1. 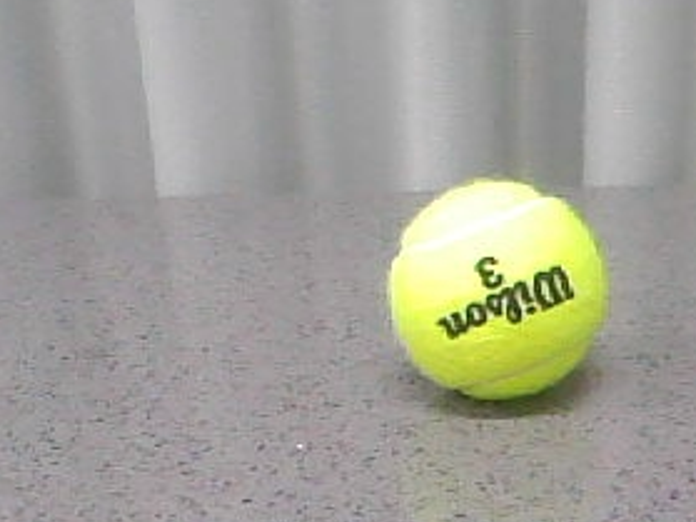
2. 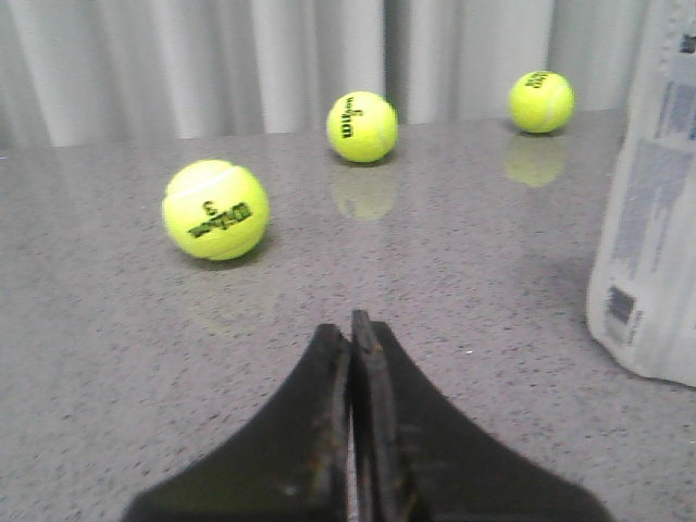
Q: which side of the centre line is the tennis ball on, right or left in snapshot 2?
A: left
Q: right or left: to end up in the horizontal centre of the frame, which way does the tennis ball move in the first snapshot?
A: left
